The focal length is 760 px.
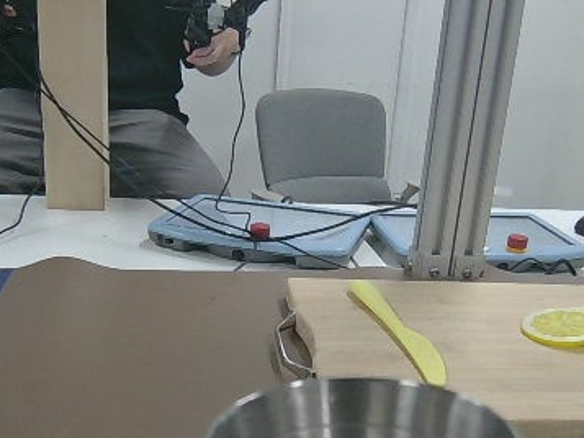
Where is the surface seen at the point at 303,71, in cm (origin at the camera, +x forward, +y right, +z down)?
(257.9, 3.8, -48.7)

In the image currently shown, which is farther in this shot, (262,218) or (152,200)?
(152,200)

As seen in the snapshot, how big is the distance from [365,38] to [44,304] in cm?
213.6

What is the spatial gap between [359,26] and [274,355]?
2.17 m

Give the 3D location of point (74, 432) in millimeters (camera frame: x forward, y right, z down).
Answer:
(421, -123, 120)

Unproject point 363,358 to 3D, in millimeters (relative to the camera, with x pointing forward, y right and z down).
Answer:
(495, 47, 92)

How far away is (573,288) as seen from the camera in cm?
66.4

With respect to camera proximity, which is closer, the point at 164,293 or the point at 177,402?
the point at 177,402

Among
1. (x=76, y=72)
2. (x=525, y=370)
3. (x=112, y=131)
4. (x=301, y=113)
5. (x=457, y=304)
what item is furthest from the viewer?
(x=301, y=113)

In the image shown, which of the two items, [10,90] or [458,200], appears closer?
[458,200]

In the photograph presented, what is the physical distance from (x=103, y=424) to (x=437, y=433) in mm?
332

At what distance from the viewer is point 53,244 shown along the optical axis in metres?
1.08

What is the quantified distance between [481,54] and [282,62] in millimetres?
1947

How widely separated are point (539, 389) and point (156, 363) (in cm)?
25.0

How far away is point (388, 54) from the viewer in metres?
2.61

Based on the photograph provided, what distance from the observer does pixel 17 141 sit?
4.857ft

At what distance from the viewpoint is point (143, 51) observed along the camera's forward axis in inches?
63.56

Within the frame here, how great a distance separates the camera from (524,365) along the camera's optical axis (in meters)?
0.50

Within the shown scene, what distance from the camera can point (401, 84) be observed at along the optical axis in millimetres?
2646

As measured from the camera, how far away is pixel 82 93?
1.23 metres

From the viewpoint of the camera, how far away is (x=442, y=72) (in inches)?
25.96

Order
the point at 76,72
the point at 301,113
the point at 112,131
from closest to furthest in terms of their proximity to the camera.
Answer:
the point at 76,72, the point at 112,131, the point at 301,113

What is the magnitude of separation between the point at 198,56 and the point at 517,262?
2.492ft
